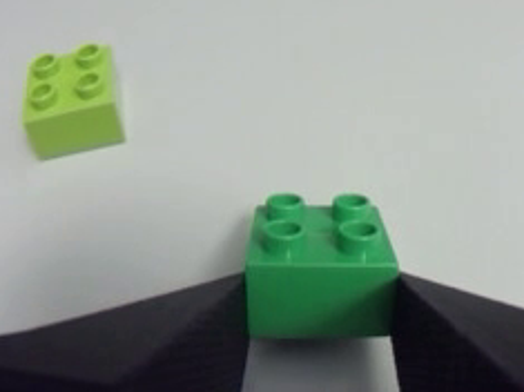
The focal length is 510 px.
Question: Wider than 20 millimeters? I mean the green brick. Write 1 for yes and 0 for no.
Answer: 1

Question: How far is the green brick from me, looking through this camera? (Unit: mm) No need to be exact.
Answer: 105

